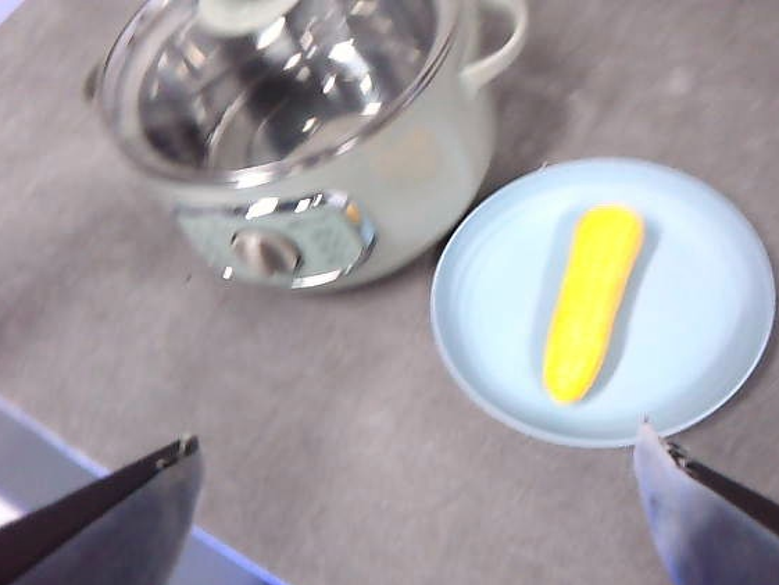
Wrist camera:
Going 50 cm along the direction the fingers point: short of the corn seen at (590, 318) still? Nope.
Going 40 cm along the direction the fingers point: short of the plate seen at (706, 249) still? Nope.
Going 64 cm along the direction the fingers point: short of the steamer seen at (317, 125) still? Nope.
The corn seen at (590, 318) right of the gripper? Yep.
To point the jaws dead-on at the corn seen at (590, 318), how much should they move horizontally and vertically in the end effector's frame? Right: 97 mm, down: 52 mm.
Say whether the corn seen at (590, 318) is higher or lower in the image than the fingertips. Higher.
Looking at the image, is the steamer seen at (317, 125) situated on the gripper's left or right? Left.
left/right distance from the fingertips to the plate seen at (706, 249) Right: 179 mm.
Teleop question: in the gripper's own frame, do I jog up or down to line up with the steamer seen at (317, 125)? Up.
